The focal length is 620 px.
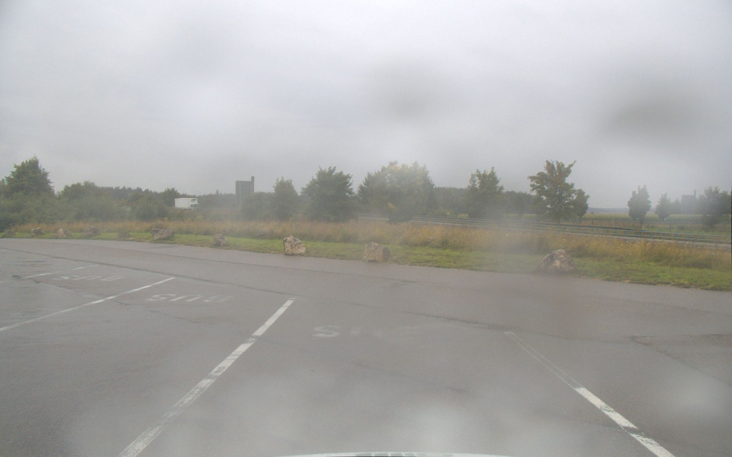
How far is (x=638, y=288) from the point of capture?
13195 mm

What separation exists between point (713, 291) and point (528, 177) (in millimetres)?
55118

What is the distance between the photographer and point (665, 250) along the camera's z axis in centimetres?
1685

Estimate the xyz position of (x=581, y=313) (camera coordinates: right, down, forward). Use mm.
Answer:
(3479, 1403, 10225)

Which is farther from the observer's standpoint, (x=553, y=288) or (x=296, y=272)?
(x=296, y=272)

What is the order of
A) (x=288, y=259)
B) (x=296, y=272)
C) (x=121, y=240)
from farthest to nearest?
(x=121, y=240) → (x=288, y=259) → (x=296, y=272)

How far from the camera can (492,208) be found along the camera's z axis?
7939cm

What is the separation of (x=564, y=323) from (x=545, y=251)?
1003 cm

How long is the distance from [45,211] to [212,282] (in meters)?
64.9

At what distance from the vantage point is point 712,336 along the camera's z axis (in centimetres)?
820

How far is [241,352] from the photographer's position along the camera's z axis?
7.29m

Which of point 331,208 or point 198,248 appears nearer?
point 198,248

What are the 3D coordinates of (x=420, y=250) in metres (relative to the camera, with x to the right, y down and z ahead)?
(1.69, 0.87, 21.44)

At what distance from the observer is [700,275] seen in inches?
566

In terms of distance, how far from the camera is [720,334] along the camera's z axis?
8384 millimetres

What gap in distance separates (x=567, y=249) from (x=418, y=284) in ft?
21.6

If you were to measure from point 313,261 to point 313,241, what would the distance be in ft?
20.0

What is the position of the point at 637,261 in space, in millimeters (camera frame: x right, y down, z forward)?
(7244, 940, 16789)

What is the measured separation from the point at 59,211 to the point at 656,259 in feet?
231

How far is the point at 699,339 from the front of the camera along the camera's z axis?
803 cm

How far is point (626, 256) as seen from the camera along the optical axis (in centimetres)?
1742

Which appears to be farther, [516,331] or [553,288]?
[553,288]

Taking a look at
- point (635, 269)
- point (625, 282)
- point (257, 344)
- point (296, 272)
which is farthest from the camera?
point (296, 272)
